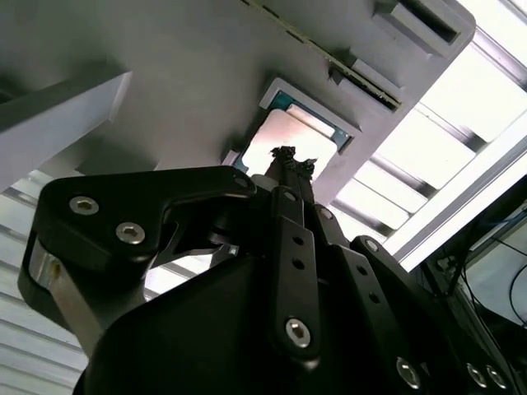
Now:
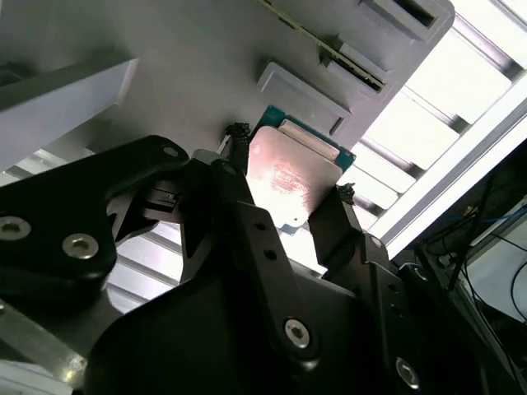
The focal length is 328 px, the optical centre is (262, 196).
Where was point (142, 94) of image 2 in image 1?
[137, 110]
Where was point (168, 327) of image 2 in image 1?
on the gripper
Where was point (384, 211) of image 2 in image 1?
[394, 231]
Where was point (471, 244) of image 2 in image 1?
[470, 249]
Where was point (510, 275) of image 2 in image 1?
[509, 279]
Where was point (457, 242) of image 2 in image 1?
[456, 246]
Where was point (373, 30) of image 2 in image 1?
[387, 44]
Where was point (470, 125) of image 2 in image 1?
[487, 143]
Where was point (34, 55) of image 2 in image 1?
[20, 68]
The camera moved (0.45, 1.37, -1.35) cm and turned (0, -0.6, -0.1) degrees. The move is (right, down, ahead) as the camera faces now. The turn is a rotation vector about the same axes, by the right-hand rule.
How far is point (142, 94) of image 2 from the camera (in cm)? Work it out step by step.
Same point in image 1: (137, 110)
Lens distortion: small
Corrected for the turn = (137, 110) rotated by (0, 0.6, 0.1) degrees = (141, 110)
Disparity in y = 110 - 94 = 16 px
Pixels from centre = 110 - 196 = -86 px
Depth = (focal length × move down - pixels from centre × move ahead) / disparity = (328 × 1.37 - (-86) × (-1.35)) / 16 = (449.36 - 116.1) / 16 = 333.26 / 16 = 20.8 cm
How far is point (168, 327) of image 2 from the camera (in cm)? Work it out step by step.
Same point in image 1: it moves with the camera, so can't triangulate
Depth ≈ 6.0 cm
